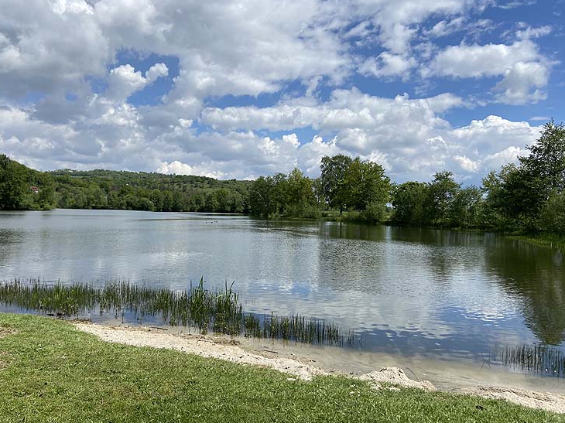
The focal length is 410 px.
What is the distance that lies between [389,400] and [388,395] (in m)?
0.36

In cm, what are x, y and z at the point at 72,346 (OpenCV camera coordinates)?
(-476, 306, 919)

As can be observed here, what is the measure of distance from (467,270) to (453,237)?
1144 inches

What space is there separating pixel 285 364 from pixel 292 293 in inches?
396

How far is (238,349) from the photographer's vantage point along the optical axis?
11373 mm

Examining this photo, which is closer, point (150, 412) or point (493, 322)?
point (150, 412)

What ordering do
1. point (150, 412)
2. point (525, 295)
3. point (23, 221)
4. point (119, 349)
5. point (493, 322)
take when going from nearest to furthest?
point (150, 412) → point (119, 349) → point (493, 322) → point (525, 295) → point (23, 221)

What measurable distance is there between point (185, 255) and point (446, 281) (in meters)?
18.9

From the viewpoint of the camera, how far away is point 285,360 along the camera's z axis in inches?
413

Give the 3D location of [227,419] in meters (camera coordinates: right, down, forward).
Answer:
(-0.81, 3.04, 5.95)

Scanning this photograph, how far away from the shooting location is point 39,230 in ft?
162

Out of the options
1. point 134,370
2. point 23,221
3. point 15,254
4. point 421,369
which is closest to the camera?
point 134,370

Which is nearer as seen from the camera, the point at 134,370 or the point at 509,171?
the point at 134,370

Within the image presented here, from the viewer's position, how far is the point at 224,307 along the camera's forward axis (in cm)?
1555

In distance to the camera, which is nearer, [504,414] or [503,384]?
[504,414]

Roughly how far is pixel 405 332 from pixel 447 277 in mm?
13016

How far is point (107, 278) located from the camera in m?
22.0

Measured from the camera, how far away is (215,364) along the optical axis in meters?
8.67

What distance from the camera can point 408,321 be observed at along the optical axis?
15.7m

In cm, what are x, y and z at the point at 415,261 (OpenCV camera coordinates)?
(1025, 391, 3198)

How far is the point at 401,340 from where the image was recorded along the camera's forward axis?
13320mm

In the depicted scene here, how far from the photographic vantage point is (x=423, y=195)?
80379 mm

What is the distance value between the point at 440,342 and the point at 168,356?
8.87 metres
